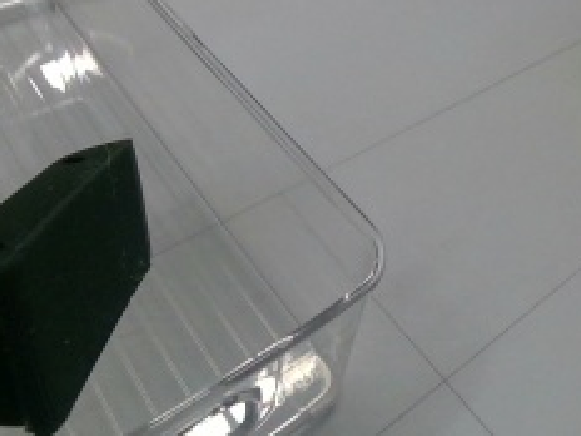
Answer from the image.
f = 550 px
* **deeper of the point at (28, 339) and the point at (108, 419):** point at (108, 419)
* **viewer distance to the point at (246, 337) (millimetres):** 171
* **the point at (101, 204) / the point at (254, 332) distance (millimetres):** 98
* **the point at (254, 332) camera depth (millimetres):** 172
